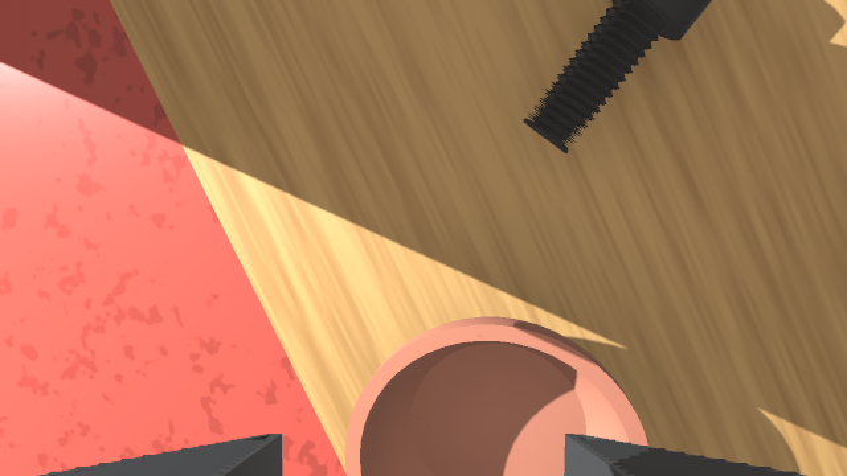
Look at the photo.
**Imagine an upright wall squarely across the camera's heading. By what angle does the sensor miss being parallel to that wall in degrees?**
76

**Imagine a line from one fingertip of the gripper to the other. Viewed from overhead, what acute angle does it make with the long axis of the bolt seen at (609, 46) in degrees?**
54

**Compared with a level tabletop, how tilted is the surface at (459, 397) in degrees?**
0

